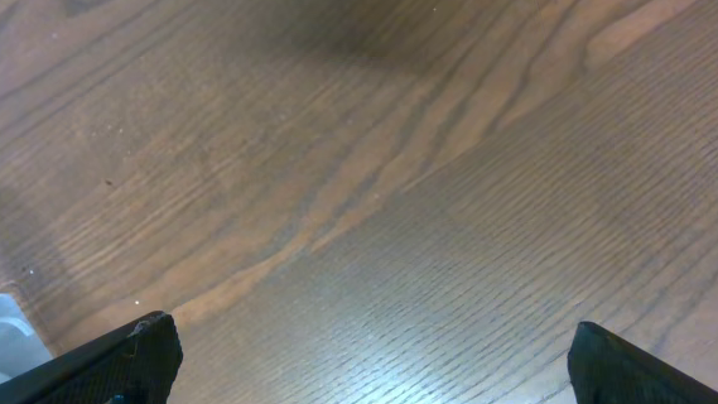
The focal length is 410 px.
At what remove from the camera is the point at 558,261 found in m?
0.27

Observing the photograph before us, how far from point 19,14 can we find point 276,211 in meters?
0.26

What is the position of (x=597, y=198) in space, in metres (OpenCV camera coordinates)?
(0.157, -0.002, 0.264)

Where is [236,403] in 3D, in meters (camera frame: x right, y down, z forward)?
(-0.089, 0.146, 0.298)

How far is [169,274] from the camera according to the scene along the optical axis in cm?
30.7

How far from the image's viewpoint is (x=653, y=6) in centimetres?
26.1

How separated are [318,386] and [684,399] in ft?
0.86

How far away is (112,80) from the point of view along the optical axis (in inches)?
12.40

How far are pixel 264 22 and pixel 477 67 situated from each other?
0.513 ft

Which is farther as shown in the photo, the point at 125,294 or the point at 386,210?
the point at 125,294

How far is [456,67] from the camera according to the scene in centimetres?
27.9

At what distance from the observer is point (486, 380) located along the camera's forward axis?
0.897 ft

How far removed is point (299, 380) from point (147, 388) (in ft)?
0.73

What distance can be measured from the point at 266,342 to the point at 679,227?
0.29 meters

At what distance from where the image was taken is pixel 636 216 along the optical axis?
26.1 cm

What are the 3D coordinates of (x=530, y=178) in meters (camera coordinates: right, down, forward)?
(0.115, -0.016, 0.271)

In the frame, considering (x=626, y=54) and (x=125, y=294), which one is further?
(x=125, y=294)

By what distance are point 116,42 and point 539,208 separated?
33.4 cm

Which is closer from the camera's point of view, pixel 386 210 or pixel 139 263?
pixel 386 210

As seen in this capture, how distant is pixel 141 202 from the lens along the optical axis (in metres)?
0.31

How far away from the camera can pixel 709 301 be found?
254mm
